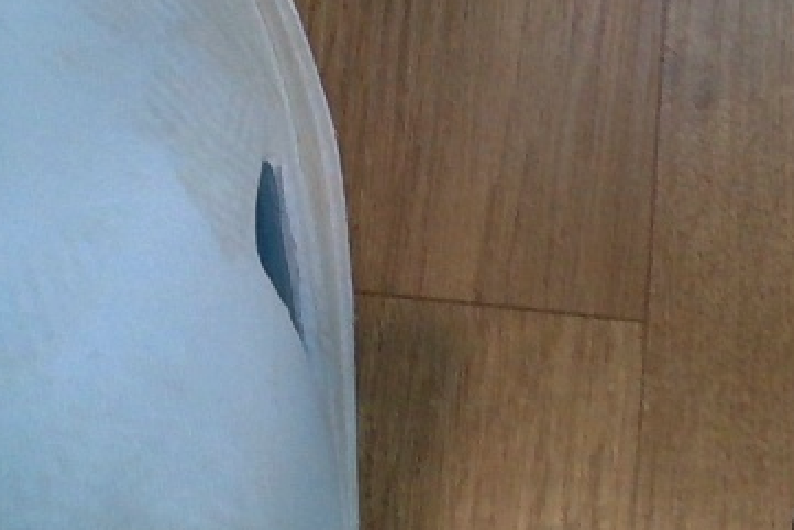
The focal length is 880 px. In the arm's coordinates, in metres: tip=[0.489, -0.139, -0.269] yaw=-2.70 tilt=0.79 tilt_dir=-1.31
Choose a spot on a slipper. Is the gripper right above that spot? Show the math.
Slipper: at (5, 273)
Spot straight below the gripper: (348, 509)
Gap right in the picture ≈ -0.043 m
Gap up in the picture ≈ 0.018 m
Picture right, in the arm's axes = (cos(yaw), sin(yaw)) = (cos(-2.70), sin(-2.70)) = (-0.904, -0.427)
Picture up, in the arm's axes = (-sin(yaw), cos(yaw)) = (0.427, -0.904)
Move = gap right × picture right + gap up × picture up = -0.043 × (-0.904, -0.427) + 0.018 × (0.427, -0.904) = (0.047, 0.002) m
Goal = tip + move = (0.489, -0.139) + (0.047, 0.002) = (0.536, -0.137) m
Distance to move = √(0.047² + 0.002²) = 0.047 m
Lined up (within 0.02 m)? 0.047 ≥ 0.02, so no
